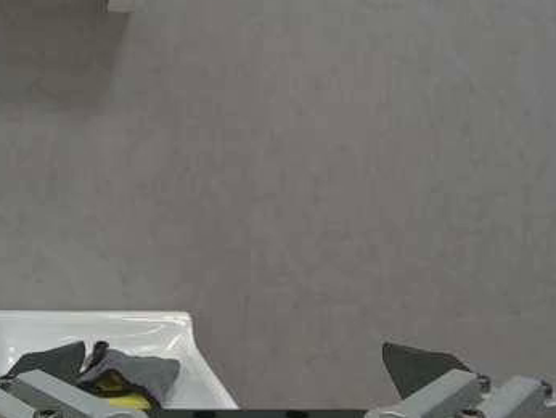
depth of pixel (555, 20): 92 centimeters
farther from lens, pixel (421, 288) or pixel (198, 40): pixel (421, 288)
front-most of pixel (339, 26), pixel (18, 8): pixel (18, 8)
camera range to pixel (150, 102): 74 centimeters
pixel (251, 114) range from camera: 79 centimeters
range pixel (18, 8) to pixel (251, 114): 30 centimeters
